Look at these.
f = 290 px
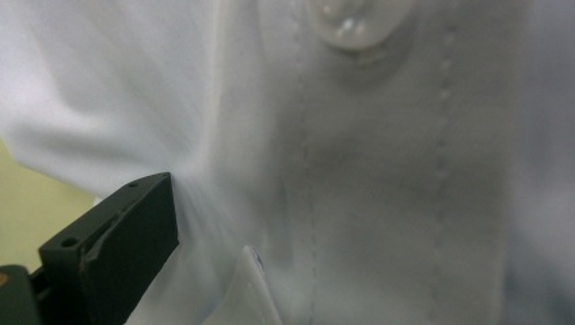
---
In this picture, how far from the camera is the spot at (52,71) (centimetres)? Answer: 8.8 cm
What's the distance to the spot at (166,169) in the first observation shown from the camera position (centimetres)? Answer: 8.6 cm
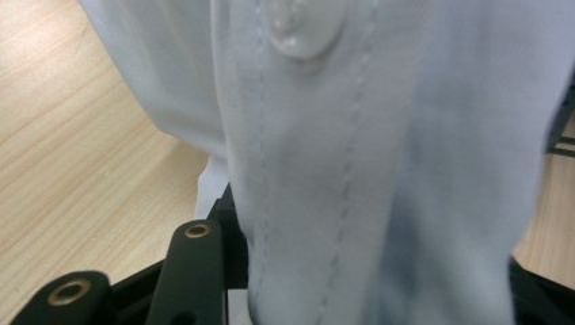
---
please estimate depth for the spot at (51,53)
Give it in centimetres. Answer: 20.2 cm
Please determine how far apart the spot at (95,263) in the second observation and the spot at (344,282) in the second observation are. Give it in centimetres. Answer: 14.7 cm
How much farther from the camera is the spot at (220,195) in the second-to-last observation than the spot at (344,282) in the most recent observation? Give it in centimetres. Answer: 2.3 cm
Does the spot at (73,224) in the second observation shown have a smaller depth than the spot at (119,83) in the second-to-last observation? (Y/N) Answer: N
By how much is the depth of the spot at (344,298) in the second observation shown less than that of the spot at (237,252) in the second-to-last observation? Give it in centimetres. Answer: 2.4 cm
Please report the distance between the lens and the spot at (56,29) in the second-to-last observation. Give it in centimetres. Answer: 8.8 cm
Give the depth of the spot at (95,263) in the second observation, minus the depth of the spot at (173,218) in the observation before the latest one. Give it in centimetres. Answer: 6.8 cm
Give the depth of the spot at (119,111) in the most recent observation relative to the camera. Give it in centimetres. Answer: 19.2 cm
